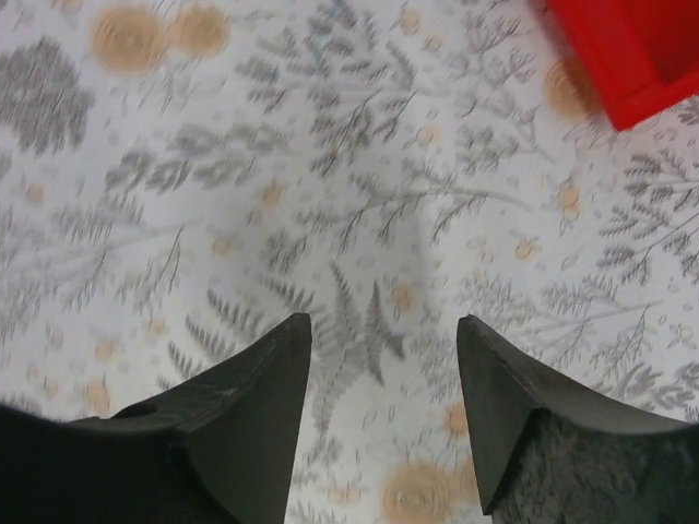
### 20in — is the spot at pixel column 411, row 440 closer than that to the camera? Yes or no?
Yes.

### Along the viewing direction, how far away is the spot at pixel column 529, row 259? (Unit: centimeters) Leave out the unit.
27.7

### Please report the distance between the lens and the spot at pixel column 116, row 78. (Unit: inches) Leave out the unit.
10.9

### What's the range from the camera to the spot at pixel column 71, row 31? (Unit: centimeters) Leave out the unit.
27.8

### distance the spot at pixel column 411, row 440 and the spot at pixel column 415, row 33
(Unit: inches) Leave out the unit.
9.5

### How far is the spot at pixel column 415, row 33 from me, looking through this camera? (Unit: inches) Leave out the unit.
10.9

